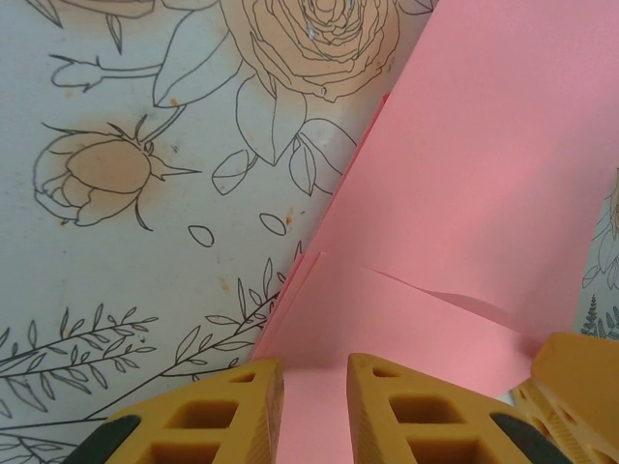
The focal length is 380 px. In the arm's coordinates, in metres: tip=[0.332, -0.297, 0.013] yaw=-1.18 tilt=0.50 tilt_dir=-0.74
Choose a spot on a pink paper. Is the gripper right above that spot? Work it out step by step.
Pink paper: at (349, 309)
Where the gripper would land: (309, 369)
Error right in the image: about 0.011 m
Error up in the image: about 0.015 m
Image right, in the arm's axes = (cos(yaw), sin(yaw)) = (cos(-1.18), sin(-1.18)) = (0.381, -0.925)
Image up, in the arm's axes = (-sin(yaw), cos(yaw)) = (0.925, 0.381)
Move = error right * image right + error up * image up = 0.011 * (0.381, -0.925) + 0.015 * (0.925, 0.381) = (0.018, -0.004) m
Target = tip + move = (0.332, -0.297) + (0.018, -0.004) = (0.350, -0.301) m
Distance to move = sqrt(0.018^2 + (-0.004)^2) = 0.018 m
Lined up (within 0.02 m)? 0.018 < 0.02, so yes
